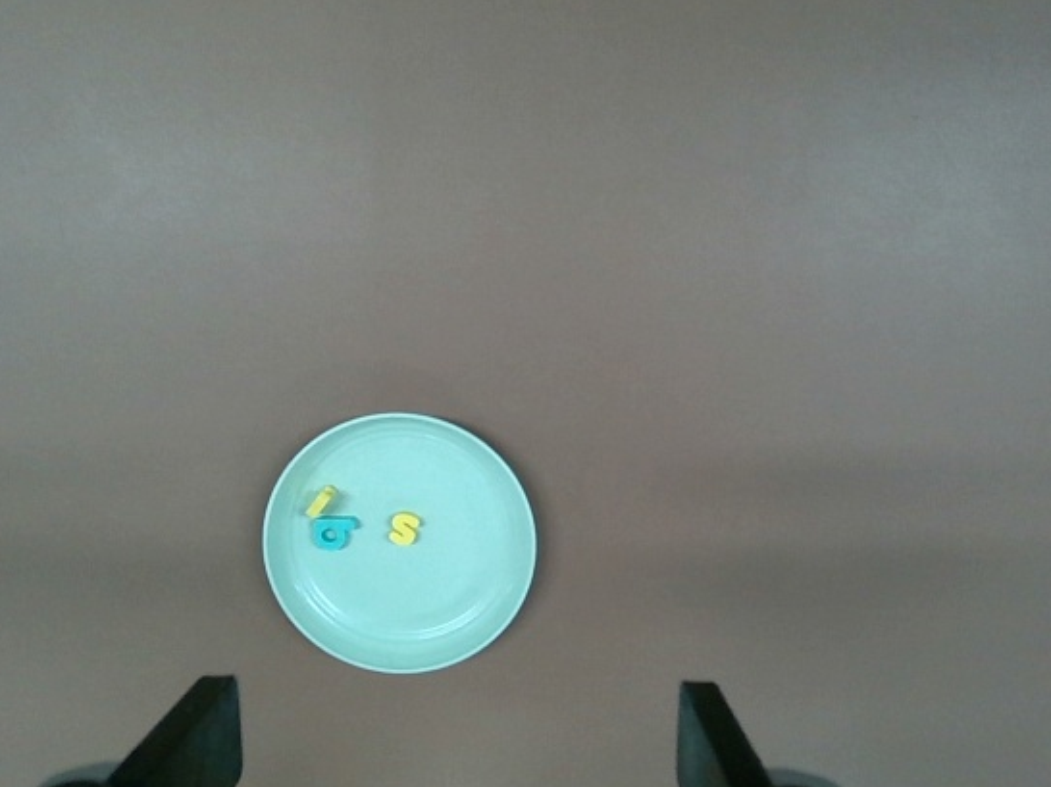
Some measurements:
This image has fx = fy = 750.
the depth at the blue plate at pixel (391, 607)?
approx. 57 centimetres
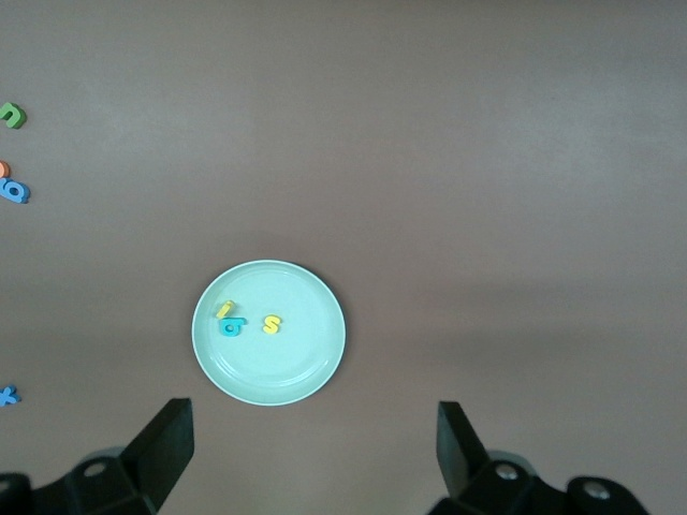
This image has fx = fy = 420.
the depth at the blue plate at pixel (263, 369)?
approx. 57 centimetres
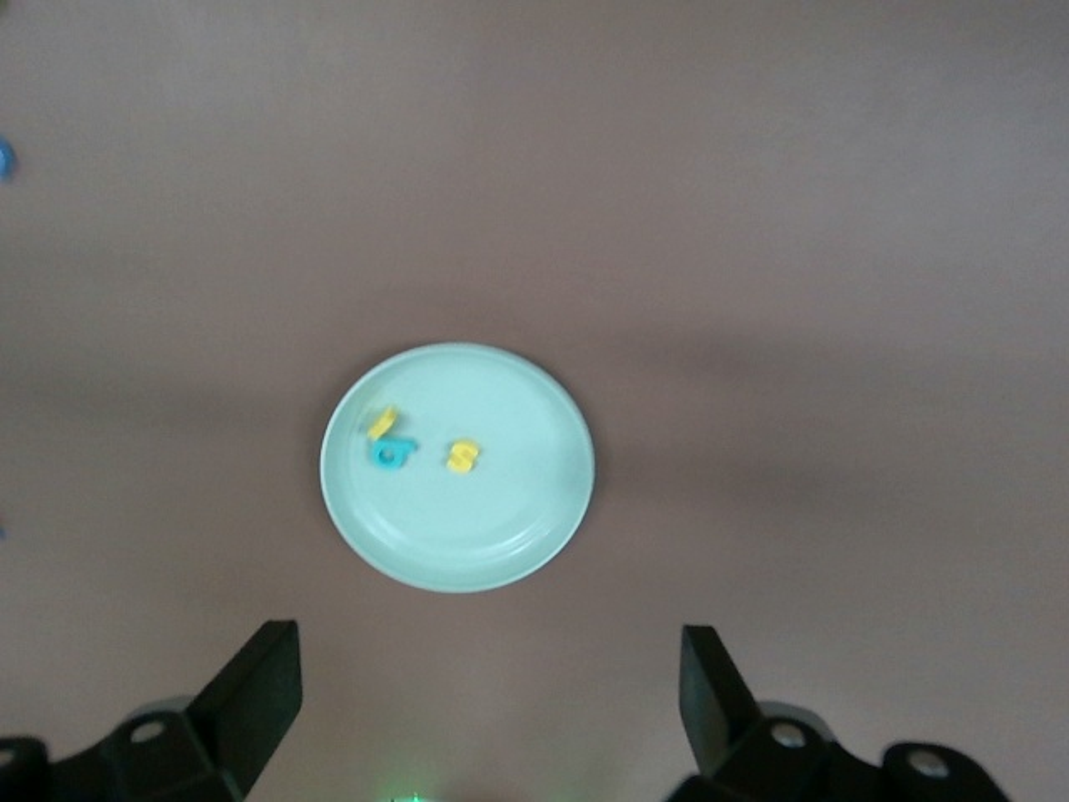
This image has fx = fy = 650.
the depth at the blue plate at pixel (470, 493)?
approx. 50 centimetres
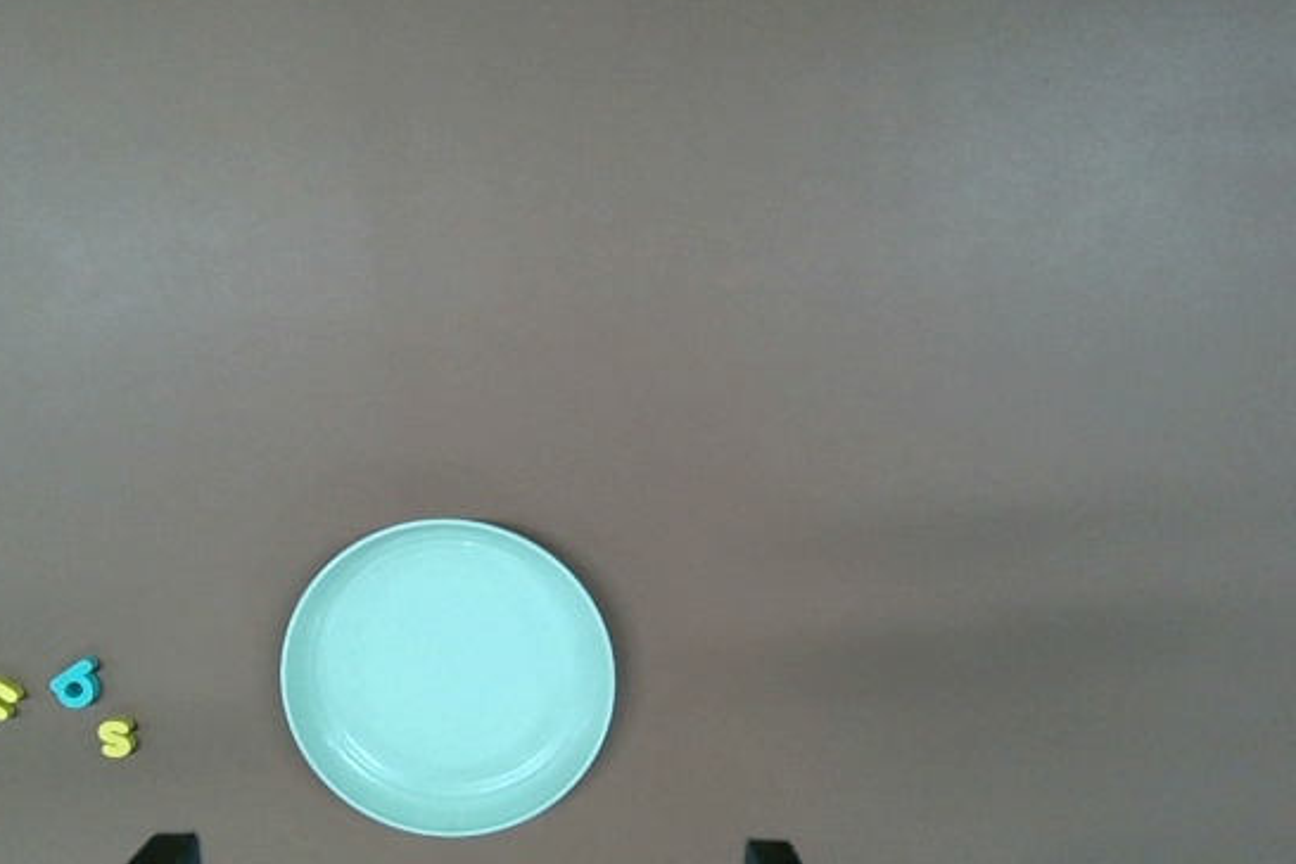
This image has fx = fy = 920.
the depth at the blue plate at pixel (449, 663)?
approx. 56 centimetres
